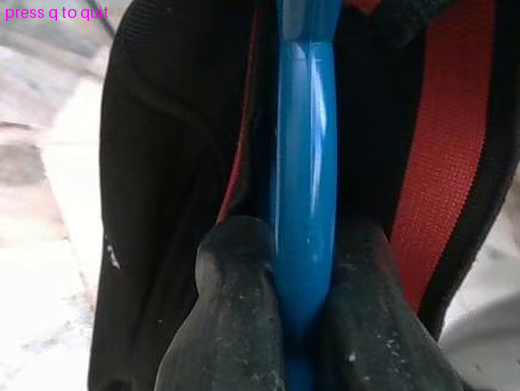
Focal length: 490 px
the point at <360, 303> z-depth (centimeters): 6.5
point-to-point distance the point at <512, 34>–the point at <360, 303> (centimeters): 4.8
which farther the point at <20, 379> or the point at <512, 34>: point at <20, 379>
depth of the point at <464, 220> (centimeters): 9.2
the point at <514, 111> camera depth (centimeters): 8.1
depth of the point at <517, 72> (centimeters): 7.8
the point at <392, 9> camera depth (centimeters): 7.3
